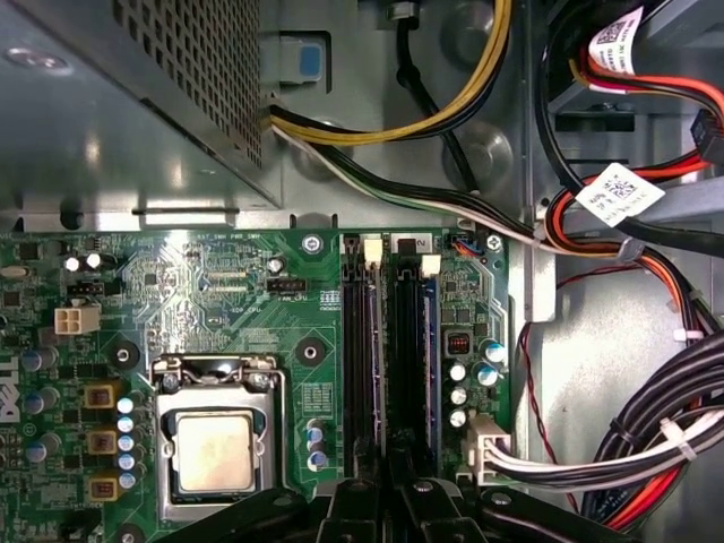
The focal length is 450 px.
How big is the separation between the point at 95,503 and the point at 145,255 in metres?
0.104

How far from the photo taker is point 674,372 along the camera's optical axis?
13.3cm

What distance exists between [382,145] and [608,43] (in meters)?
0.089

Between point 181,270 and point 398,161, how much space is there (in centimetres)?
10.0

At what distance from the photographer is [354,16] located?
0.189m

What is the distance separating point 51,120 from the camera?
2.78 inches

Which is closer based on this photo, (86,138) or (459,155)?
(86,138)

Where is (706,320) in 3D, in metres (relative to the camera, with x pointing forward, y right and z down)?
(0.142, 0.111, 0.014)

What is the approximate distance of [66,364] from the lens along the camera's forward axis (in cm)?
17.9

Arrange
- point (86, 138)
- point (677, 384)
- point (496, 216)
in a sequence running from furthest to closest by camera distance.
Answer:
point (496, 216) → point (677, 384) → point (86, 138)

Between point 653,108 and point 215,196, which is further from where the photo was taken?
point 653,108

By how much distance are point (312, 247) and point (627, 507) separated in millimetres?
136

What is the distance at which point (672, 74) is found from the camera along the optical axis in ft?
0.476

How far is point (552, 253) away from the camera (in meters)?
0.187

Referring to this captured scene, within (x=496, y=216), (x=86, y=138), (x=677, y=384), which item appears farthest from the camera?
(x=496, y=216)

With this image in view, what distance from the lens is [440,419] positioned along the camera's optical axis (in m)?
0.161

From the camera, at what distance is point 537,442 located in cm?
19.3

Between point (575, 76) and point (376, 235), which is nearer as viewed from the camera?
point (575, 76)

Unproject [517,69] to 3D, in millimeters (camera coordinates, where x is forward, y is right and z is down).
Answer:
(190, 67, -89)

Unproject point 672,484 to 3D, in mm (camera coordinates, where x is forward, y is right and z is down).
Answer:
(131, 92, 61)

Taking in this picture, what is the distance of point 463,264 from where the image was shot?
0.181 meters

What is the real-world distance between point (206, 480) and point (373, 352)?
0.280 ft

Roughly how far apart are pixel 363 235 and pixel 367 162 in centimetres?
3.3
